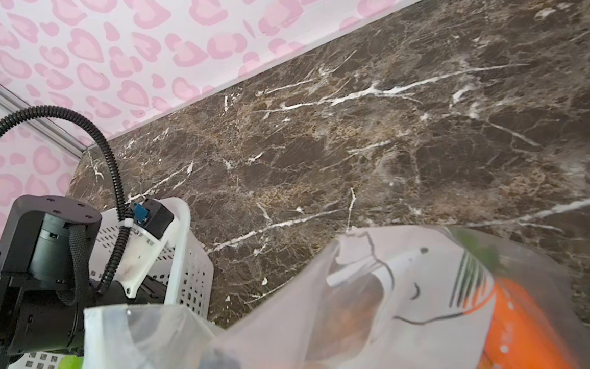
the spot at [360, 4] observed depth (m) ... 0.546
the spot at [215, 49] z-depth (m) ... 0.606
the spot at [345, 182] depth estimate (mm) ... 418
